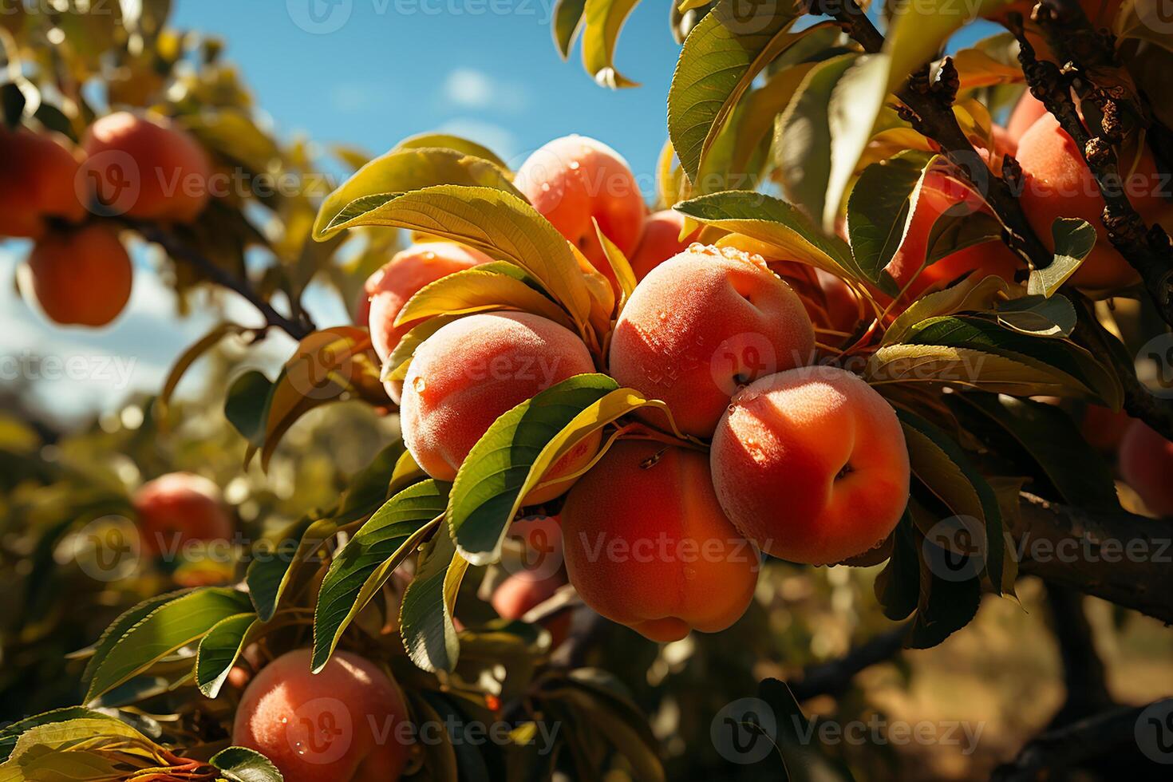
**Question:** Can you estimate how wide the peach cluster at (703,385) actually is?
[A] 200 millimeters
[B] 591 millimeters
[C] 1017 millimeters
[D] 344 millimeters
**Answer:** A

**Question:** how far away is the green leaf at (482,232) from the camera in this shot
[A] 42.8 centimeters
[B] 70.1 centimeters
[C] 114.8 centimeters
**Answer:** A

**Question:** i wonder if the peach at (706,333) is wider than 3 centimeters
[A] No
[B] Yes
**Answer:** B

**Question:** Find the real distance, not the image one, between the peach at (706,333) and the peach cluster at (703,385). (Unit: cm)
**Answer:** 1.9 centimeters

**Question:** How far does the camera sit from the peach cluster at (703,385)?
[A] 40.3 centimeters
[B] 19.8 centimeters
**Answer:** A

